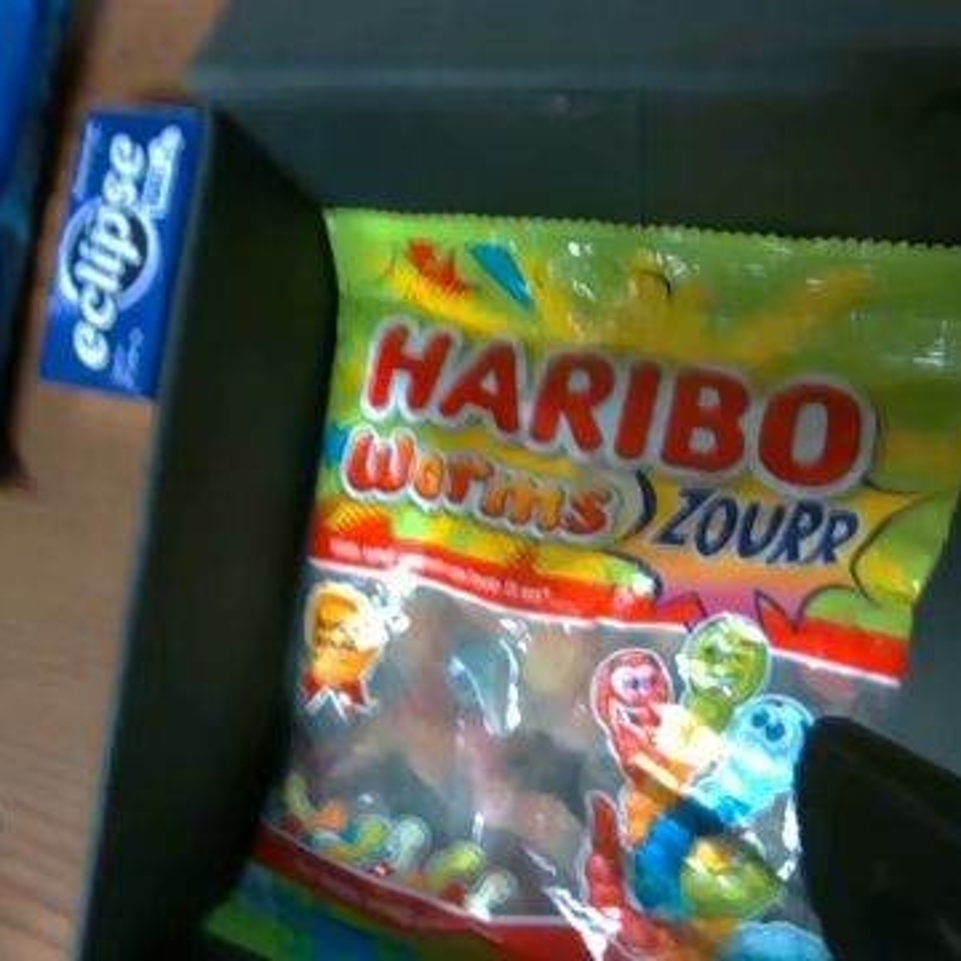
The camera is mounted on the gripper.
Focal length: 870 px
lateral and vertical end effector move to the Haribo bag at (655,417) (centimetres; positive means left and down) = (-6.1, -0.5)
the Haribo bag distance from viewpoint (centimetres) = 18.6
